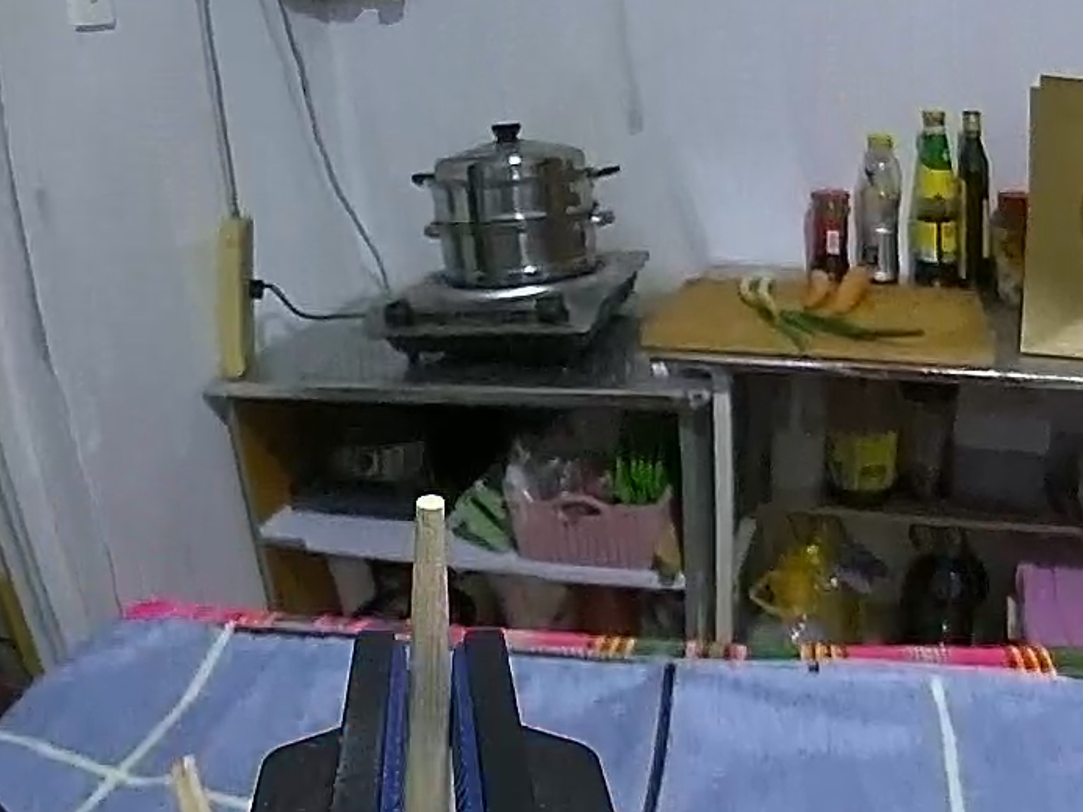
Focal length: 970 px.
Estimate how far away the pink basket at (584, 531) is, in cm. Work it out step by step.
Physical span ≈ 21.0 cm
Opposite edges: (512, 530), (663, 533)
Span in the image = sqrt((663 - 512)^2 + (533 - 530)^2) = 151 px
Distance = focal length * physical span / span in the image = 970 * 21.0 / 151 = 134.9 cm
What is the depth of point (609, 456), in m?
1.27
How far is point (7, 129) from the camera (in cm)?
109.1
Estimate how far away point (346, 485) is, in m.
1.54
